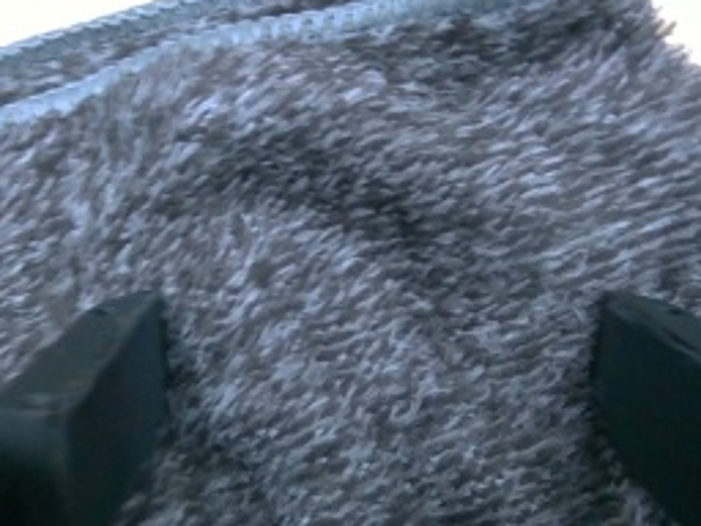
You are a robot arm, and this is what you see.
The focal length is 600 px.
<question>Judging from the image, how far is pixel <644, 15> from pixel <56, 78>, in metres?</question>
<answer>0.136m</answer>
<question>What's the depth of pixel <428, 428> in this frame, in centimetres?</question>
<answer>9.4cm</answer>
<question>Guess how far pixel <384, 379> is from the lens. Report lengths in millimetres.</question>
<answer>96mm</answer>
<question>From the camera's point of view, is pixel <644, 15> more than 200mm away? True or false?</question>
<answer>false</answer>
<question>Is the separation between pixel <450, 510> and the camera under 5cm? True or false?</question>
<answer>false</answer>
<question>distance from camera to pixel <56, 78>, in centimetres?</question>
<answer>14.3cm</answer>
